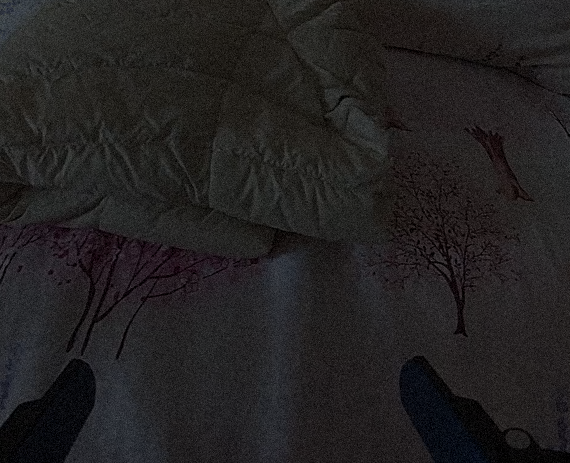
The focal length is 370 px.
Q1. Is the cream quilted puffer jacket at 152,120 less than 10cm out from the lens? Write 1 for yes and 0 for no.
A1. 0

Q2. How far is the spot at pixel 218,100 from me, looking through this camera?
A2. ~17.6cm

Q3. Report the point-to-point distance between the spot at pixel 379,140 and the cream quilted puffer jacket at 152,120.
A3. ~11.2cm

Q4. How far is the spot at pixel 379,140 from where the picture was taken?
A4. ~18.5cm

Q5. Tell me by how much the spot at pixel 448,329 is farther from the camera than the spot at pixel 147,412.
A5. ~4.2cm

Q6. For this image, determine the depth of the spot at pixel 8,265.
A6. ~20.2cm

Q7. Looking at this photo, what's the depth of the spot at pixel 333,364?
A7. ~17.4cm

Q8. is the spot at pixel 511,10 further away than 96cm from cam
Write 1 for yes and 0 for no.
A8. 0

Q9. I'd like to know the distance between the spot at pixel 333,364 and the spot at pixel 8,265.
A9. ~21.9cm

